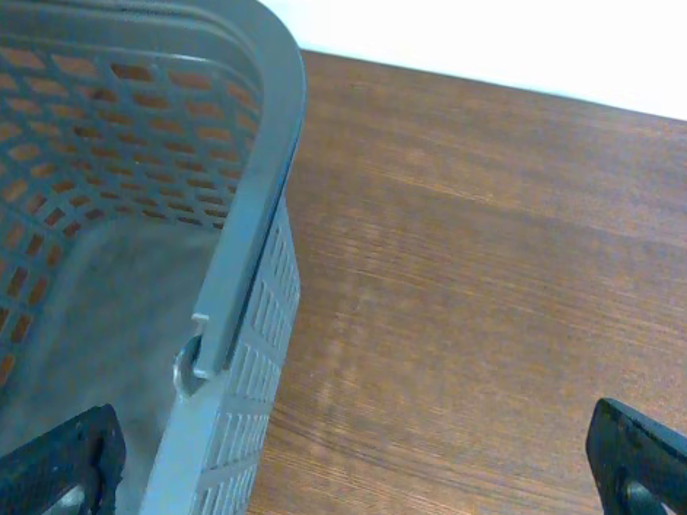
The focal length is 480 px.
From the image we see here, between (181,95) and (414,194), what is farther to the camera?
(414,194)

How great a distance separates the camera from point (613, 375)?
41.0 cm

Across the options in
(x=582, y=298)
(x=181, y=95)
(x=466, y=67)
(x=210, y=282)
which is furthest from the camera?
(x=466, y=67)

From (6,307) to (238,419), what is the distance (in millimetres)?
272

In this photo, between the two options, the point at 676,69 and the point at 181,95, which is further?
the point at 676,69

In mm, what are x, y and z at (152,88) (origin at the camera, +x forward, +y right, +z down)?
(279, -111, -98)

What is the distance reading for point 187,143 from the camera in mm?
322

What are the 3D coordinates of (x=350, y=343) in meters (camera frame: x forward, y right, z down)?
(0.445, 0.007, 0.081)

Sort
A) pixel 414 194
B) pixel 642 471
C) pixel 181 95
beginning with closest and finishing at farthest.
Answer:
pixel 642 471, pixel 181 95, pixel 414 194

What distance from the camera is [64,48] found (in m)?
0.27

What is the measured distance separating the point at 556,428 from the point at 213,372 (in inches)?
13.60

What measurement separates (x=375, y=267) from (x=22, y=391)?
0.34 meters

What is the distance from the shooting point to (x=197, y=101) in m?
0.28

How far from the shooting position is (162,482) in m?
0.16

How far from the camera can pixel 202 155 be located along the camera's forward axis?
332 mm

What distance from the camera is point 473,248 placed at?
466mm

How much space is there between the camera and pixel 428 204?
48.8 cm

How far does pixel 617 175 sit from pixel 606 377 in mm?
208

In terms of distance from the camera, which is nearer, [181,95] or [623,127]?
[181,95]

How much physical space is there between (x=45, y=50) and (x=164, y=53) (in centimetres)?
7.9

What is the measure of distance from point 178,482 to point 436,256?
0.35 m

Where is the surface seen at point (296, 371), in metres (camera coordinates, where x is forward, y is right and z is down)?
(0.441, -0.043, 0.106)

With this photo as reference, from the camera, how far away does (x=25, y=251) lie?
0.42 metres
